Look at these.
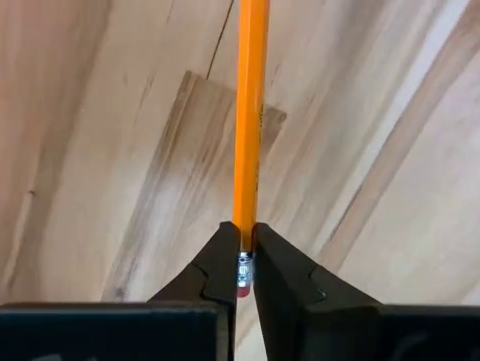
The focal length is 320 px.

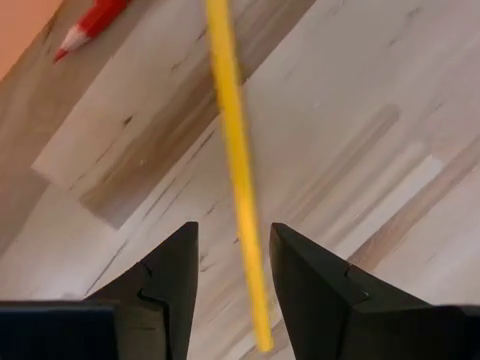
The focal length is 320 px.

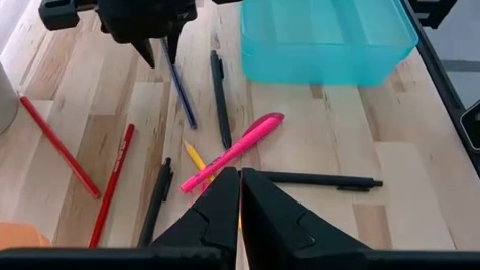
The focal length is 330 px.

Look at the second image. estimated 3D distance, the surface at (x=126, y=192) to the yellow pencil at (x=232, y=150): 4.7 cm
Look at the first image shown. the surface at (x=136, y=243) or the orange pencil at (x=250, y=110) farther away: The surface at (x=136, y=243)
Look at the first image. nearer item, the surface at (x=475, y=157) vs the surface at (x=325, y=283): The surface at (x=325, y=283)
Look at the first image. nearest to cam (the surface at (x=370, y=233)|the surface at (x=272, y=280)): The surface at (x=272, y=280)
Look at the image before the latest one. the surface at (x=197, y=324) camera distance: 15.3 cm
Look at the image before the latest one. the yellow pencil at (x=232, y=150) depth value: 13.0 cm
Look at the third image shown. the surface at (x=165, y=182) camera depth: 30.8 cm
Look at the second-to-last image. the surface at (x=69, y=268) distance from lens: 13.7 cm
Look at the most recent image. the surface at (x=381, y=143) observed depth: 35.6 cm
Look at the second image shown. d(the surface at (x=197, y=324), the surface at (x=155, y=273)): 9.8 cm
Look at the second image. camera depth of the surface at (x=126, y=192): 13.1 cm
